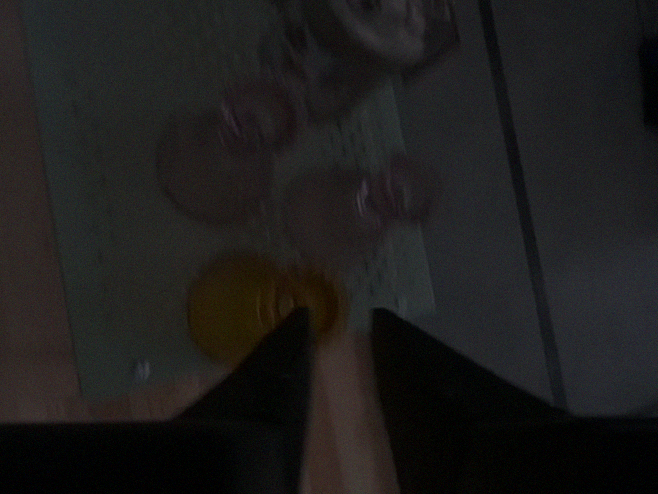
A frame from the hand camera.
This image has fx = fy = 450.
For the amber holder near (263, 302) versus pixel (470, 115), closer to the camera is the amber holder near (263, 302).
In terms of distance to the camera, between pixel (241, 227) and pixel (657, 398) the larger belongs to pixel (657, 398).
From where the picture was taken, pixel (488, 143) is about 1.83 meters away.
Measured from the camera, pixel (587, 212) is 2.05 meters away.
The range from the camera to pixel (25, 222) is 0.34 meters.
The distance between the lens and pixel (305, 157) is 0.29 meters.
